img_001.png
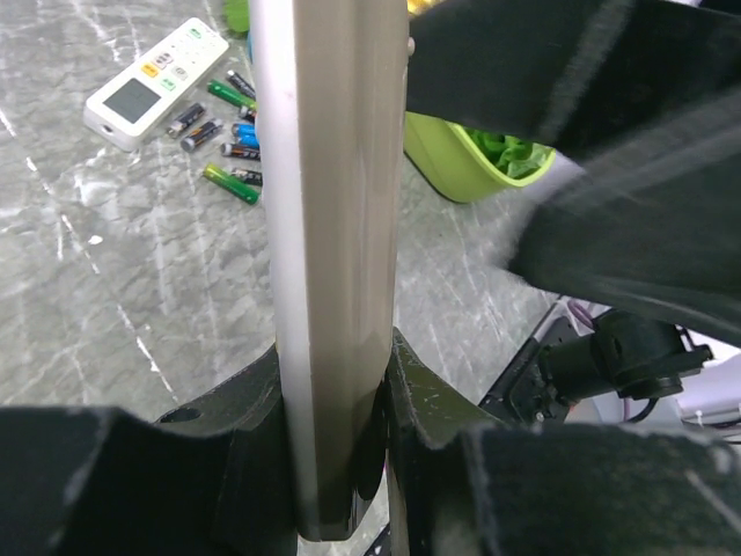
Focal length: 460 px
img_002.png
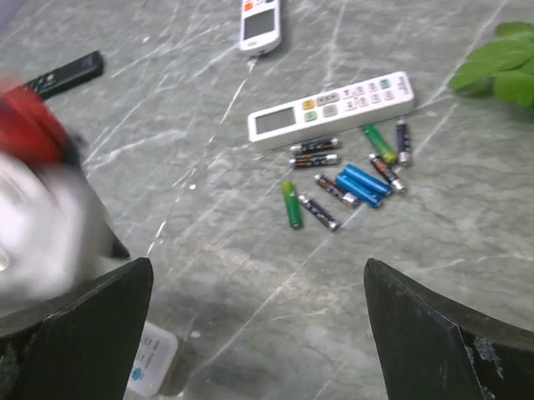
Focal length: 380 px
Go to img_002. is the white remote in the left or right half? right
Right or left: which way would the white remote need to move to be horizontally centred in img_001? right
